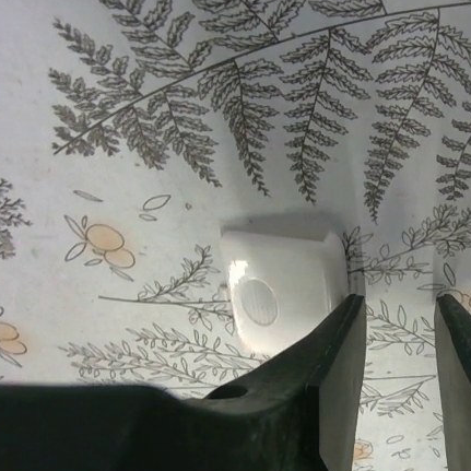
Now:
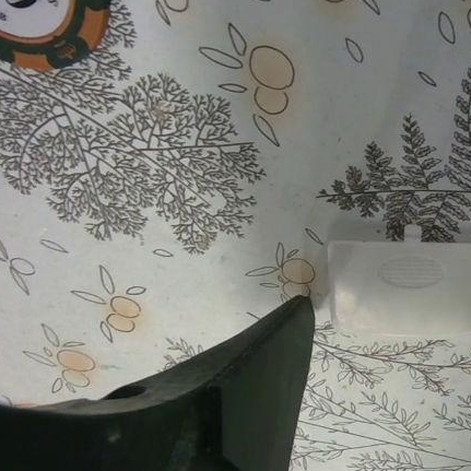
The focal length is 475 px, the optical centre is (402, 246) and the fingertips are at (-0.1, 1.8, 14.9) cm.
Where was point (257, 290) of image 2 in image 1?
[87, 271]
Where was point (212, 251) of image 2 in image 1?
[20, 249]
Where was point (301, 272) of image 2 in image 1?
[105, 239]
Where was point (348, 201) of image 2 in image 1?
[84, 145]
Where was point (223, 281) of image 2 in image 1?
[53, 274]
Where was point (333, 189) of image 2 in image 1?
[61, 138]
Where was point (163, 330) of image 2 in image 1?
[49, 340]
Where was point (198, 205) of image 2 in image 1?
out of view
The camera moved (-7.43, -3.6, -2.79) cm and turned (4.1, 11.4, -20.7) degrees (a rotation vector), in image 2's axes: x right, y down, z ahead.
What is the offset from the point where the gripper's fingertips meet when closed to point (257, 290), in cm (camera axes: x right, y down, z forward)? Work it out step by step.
In image 1: (87, 271)
Lens distortion: small
Corrected for the turn = (87, 271) rotated by (-4.1, -11.4, 20.7) degrees = (-61, 160)
Parallax in x = -61 - 257 = -318 px
Pixels from centre = -61 - 402 = -463 px
Depth = (focal length * move right - pixels from centre * move ahead) / parallax = (475 * (-7.43) - (-463) * (-2.79)) / (-318) = (-3529.25 - 1291.77) / (-318) = -4821.02 / (-318) = 15.2 cm
Right of the camera = (x - centre x) * depth / focal length = (257 - 402) * 15.2 / 475 = -4.6 cm
Down from the camera = (y - centre y) * depth / focal length = (290 - 246) * 15.2 / 475 = 1.4 cm
From the fingertips = (right, down, depth) - fingertips = (-4.6, 1.4, 15.2) - (-0.1, 1.8, 14.9) = (-4.5, -0.4, 0.3) cm
Would closing now pinch that exact spot? maybe
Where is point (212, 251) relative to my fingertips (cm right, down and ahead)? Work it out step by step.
In image 1: (20, 249)
Lens distortion: small
Corrected for the turn = (20, 249) rotated by (-4.1, -11.4, 20.7) degrees = (-137, 105)
Parallax in x = -137 - 212 = -349 px
Pixels from centre = -137 - 402 = -539 px
Depth = (focal length * move right - pixels from centre * move ahead) / parallax = (475 * (-7.43) - (-539) * (-2.79)) / (-349) = (-3529.25 - 1503.81) / (-349) = -5033.06 / (-349) = 14.4 cm
Right of the camera = (x - centre x) * depth / focal length = (212 - 402) * 14.4 / 475 = -5.8 cm
Down from the camera = (y - centre y) * depth / focal length = (251 - 246) * 14.4 / 475 = 0.2 cm
From the fingertips = (right, down, depth) - fingertips = (-5.8, 0.2, 14.4) - (-0.1, 1.8, 14.9) = (-5.7, -1.6, -0.5) cm
Would closing now pinch that exact spot? no
